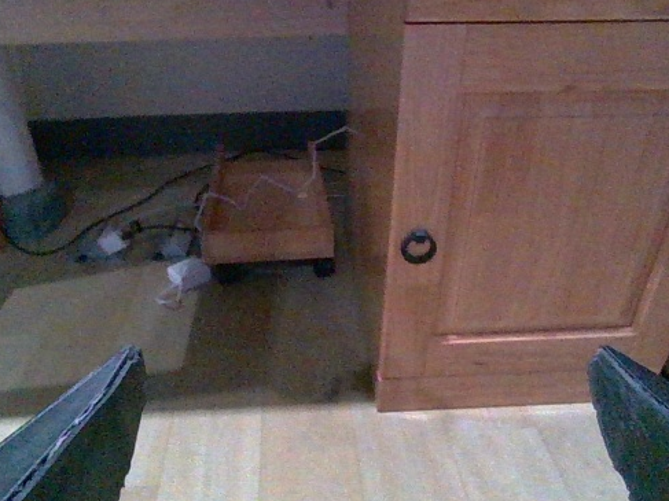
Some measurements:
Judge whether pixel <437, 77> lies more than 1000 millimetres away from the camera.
No.
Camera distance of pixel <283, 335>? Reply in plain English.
It's 934 millimetres away.
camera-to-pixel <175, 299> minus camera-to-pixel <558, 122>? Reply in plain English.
412 millimetres behind.
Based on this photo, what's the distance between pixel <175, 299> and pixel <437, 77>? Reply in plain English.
Somewhere around 666 millimetres.
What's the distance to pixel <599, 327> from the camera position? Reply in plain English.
It's 748 millimetres away.
